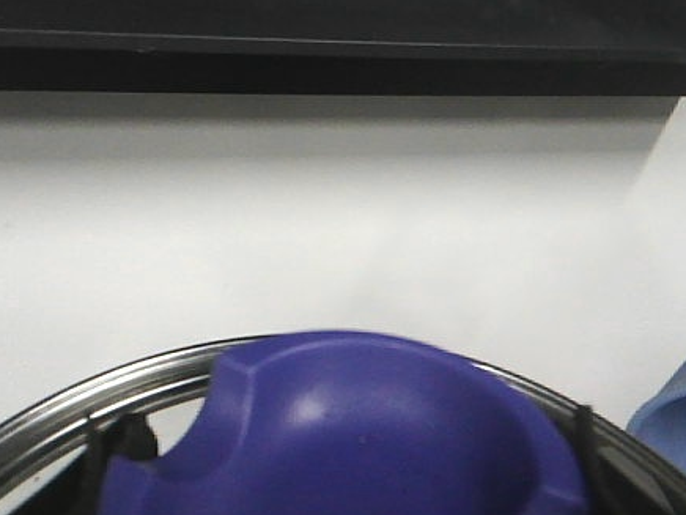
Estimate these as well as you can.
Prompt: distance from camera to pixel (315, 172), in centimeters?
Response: 40.3 cm.

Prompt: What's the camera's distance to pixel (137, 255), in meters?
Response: 0.388 m.

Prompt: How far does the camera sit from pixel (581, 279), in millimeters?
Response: 479 mm.

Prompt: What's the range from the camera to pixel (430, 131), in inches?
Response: 16.4 in.

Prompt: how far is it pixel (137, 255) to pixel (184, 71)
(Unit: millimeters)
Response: 116 mm.

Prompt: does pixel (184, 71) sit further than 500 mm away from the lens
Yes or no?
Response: No.

